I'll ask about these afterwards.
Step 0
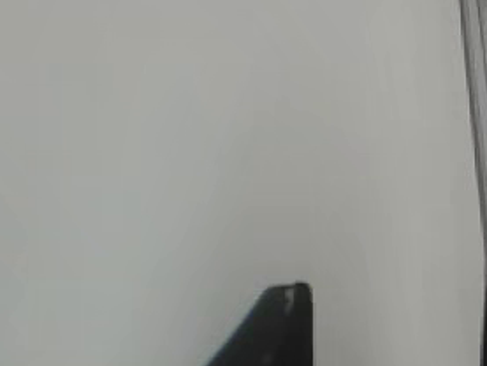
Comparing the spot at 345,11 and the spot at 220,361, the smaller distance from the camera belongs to the spot at 220,361.
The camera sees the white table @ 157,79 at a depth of 0.466 meters.
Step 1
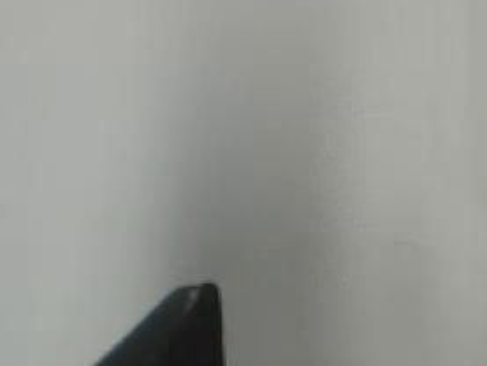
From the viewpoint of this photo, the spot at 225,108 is 0.356 meters away.
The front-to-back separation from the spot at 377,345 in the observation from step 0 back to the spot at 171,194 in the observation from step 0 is 0.058 meters.
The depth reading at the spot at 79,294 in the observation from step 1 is 0.346 meters.
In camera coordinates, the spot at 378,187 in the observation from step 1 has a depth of 0.336 meters.
